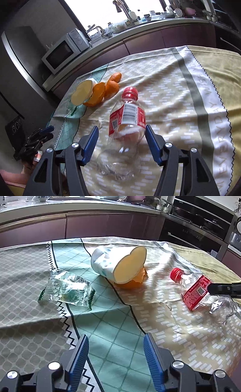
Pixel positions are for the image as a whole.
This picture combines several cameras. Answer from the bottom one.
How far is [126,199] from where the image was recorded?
164.7cm

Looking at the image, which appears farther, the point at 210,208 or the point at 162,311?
the point at 210,208

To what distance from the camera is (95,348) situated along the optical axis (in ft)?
0.52

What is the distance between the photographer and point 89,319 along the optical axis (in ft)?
0.60

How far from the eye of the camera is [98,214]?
780 mm

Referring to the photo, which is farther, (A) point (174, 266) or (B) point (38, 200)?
(B) point (38, 200)

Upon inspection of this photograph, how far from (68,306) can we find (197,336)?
199 mm

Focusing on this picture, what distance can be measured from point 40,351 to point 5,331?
0.185 ft

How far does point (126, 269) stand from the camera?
22.0 centimetres

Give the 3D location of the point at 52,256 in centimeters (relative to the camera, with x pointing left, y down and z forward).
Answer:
(15.2, -8.6, 29.9)

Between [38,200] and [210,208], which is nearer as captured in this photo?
[38,200]

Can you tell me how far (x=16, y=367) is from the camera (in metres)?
0.11

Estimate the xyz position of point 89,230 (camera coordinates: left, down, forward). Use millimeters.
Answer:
(177, -368, 794)

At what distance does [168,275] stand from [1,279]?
0.36m

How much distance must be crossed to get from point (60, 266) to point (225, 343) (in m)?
0.34

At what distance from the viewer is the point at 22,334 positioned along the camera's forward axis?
0.14 m

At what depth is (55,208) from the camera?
520 mm

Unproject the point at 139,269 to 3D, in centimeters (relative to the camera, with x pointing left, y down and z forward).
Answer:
(-3.1, -4.1, 24.3)

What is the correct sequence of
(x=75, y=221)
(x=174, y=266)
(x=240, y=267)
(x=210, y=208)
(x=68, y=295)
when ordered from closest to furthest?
(x=68, y=295)
(x=174, y=266)
(x=75, y=221)
(x=240, y=267)
(x=210, y=208)

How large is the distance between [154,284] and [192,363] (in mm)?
171

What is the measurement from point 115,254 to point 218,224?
207.2 centimetres

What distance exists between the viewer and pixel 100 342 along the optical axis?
0.17m

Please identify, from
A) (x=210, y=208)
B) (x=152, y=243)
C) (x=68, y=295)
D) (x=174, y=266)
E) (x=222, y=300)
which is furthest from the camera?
(x=210, y=208)
